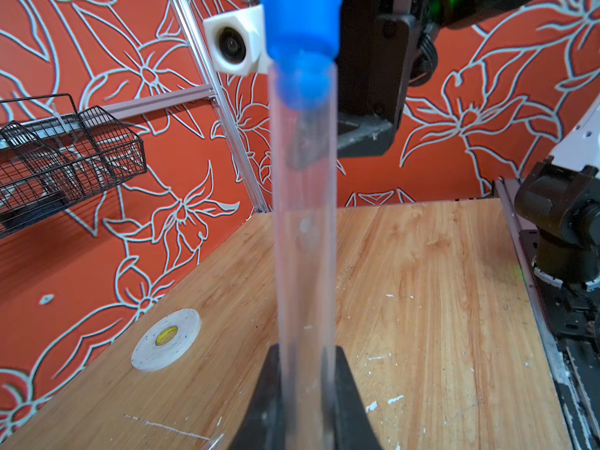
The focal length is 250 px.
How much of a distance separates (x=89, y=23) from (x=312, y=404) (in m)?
0.804

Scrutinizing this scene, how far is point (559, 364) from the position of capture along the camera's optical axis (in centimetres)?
25.6

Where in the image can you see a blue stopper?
(300,39)

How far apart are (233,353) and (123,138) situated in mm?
520

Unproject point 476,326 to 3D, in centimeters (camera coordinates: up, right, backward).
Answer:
(-12.2, 22.7, -31.5)

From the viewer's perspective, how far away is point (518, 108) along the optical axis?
19.77 inches

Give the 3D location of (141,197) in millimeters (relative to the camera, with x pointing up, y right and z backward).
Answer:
(64, -389, -644)

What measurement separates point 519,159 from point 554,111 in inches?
3.99

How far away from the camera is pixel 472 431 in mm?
238

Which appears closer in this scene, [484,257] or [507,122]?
[484,257]

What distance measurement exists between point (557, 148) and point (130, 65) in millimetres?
838

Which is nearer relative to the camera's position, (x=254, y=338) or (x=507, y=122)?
(x=254, y=338)

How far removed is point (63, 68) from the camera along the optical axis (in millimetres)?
517

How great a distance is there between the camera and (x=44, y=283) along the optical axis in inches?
19.65

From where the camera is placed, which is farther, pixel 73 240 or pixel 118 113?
pixel 118 113

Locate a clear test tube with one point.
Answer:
[305, 233]

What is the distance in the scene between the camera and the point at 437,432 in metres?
0.246

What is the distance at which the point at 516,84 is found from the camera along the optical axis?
487mm

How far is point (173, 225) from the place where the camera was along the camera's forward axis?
2.326 feet
